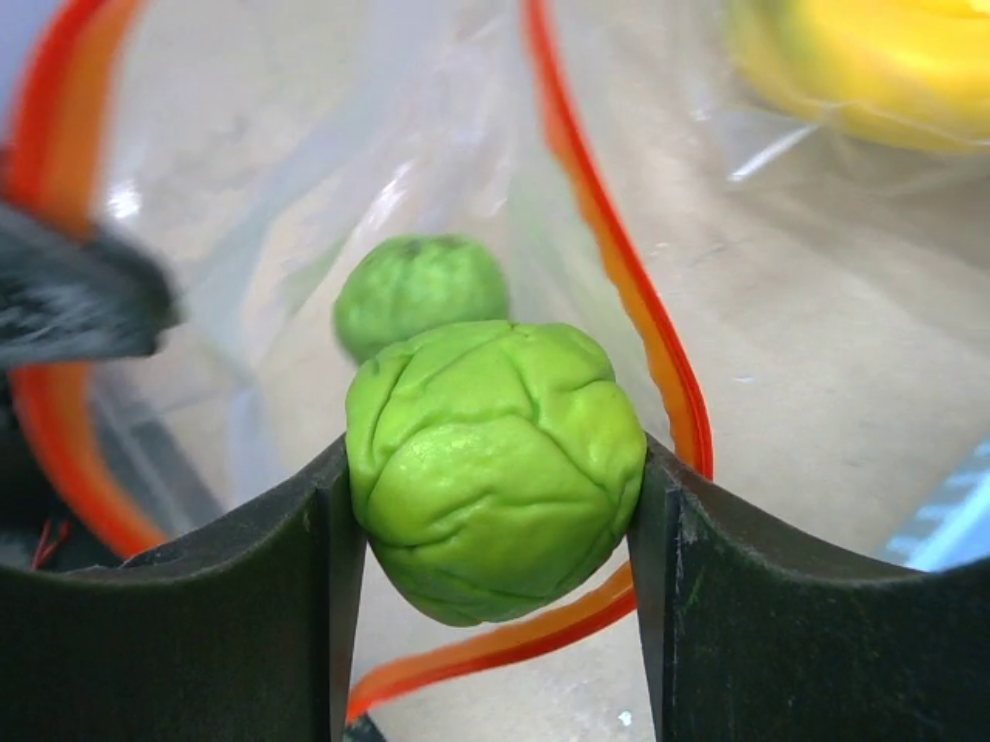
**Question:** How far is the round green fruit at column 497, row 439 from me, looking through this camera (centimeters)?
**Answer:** 11.1 centimeters

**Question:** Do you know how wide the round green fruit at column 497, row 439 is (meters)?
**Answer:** 0.058 meters

